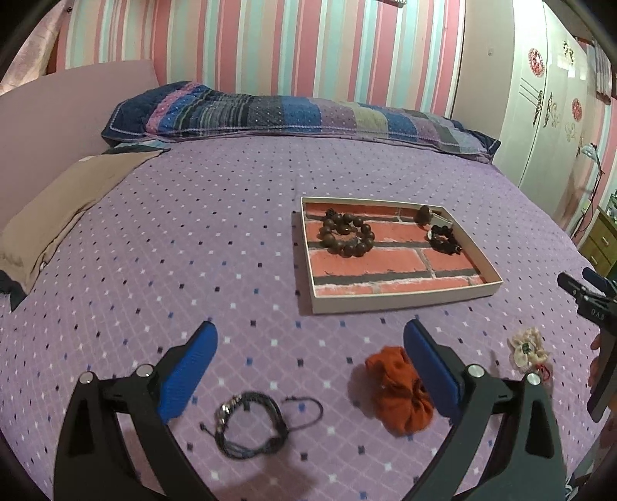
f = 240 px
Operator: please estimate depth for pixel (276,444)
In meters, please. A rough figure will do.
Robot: Approximately 0.16m
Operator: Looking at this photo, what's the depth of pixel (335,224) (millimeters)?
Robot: Approximately 420mm
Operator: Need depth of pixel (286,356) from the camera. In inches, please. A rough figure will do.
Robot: Approximately 9in
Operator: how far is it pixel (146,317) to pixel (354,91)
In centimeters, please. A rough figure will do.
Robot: Approximately 174cm
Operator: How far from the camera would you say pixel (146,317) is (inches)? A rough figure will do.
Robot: Approximately 10in
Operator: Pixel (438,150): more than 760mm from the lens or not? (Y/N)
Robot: Y
